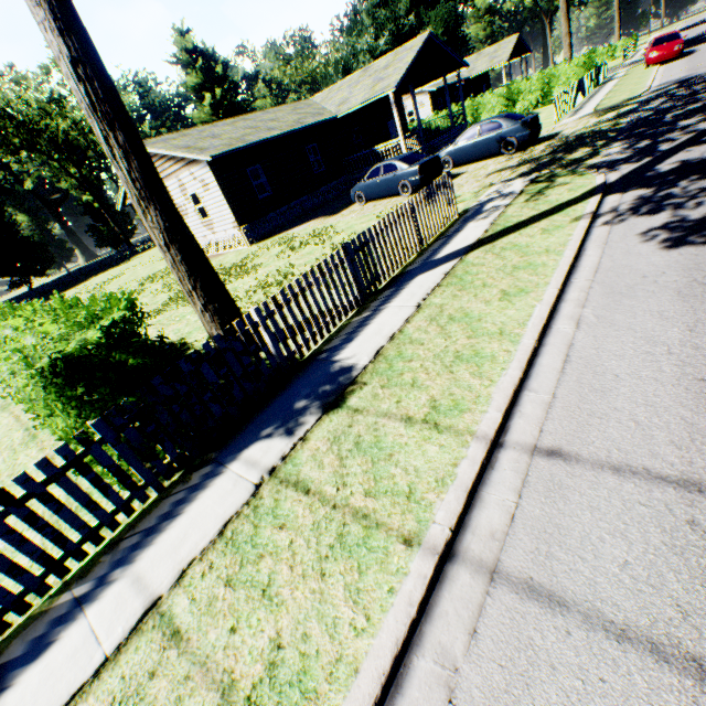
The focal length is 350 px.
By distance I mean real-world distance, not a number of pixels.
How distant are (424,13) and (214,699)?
76805 mm

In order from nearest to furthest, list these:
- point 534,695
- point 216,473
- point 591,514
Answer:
1. point 534,695
2. point 591,514
3. point 216,473

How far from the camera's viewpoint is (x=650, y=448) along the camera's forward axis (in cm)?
293

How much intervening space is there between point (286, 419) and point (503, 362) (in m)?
2.90

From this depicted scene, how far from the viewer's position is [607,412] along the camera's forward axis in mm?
3355

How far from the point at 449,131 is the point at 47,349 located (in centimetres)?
2914

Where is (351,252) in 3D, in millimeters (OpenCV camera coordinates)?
(-33, -2000, 6996)

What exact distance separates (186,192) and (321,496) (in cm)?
2127

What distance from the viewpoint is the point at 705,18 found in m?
56.7

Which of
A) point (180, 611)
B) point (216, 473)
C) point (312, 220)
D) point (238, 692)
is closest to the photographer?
point (238, 692)

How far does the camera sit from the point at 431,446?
3584 millimetres

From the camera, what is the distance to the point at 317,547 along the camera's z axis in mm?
3086

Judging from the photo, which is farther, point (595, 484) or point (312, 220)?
point (312, 220)

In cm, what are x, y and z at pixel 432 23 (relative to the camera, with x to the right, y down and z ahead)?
(1163, -4786, 5131)

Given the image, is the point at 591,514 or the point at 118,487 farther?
the point at 118,487

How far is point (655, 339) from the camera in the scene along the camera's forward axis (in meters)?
3.90

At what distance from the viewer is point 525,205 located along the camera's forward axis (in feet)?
29.2

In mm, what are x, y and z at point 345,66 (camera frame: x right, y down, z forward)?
(-1232, -49188, 60656)

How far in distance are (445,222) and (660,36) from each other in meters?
30.1

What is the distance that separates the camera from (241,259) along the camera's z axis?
17.2m

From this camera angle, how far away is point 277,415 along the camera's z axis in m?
4.98

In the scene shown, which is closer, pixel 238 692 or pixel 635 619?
pixel 635 619

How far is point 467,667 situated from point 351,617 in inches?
31.6
